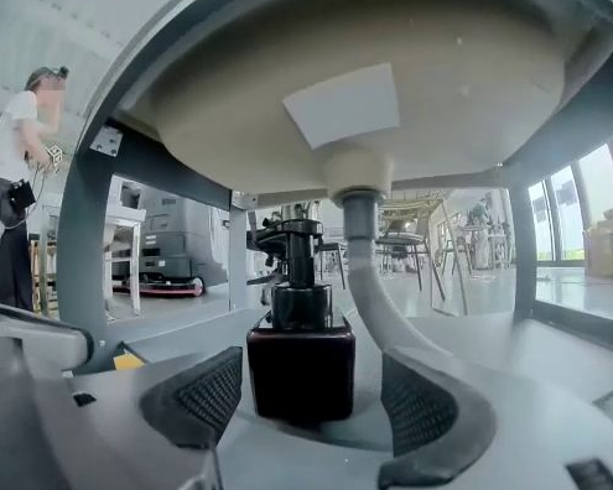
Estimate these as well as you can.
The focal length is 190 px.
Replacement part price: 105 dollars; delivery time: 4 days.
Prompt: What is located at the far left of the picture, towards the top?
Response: A person in a white shirt.

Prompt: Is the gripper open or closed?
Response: It is open.

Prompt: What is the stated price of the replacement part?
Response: 105 dollars.

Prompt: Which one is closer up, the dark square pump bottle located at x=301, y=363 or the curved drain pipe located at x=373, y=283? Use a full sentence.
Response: In the depth comparison of the dark square pump bottle located at x=301, y=363 and the curved drain pipe located at x=373, y=283, the closer one is the dark square pump bottle.

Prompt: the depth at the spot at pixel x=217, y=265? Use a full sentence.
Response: From the lens, the spot at pixel x=217, y=265 is about 156.9 centimeters away.

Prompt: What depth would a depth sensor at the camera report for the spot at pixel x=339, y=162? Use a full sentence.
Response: The spot at pixel x=339, y=162 has a depth from the camera of 18.0 centimeters.

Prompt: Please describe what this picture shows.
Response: A gripper's two textured black fingers are positioned on either side of a dark, square-based bottle beneath a sink basin, with a bright room containing chairs and a person in the background.

